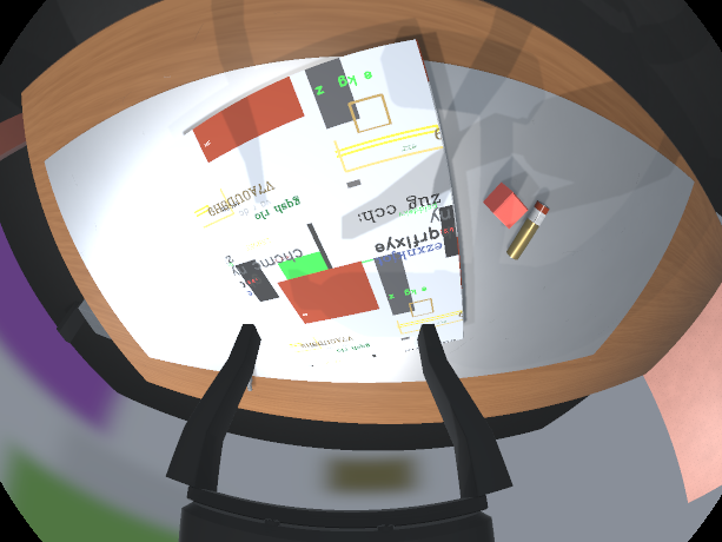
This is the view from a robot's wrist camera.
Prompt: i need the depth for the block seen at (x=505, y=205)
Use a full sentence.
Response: The block seen at (x=505, y=205) sits 0.130 metres from the camera.

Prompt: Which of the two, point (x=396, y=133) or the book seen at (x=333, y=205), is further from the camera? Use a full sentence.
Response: Of the two, point (x=396, y=133) and the book seen at (x=333, y=205), the farther is the book seen at (x=333, y=205).

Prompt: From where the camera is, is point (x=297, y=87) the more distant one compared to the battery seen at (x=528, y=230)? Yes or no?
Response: No

